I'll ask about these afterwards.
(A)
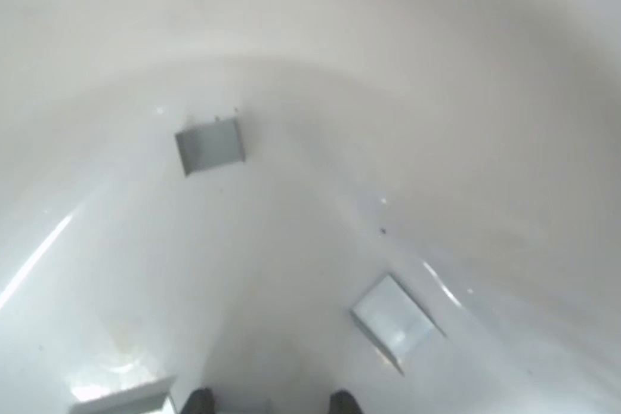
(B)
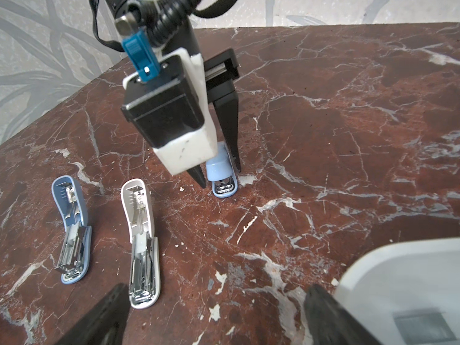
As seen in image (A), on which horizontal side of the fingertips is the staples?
Left
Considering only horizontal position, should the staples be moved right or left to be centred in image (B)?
Left
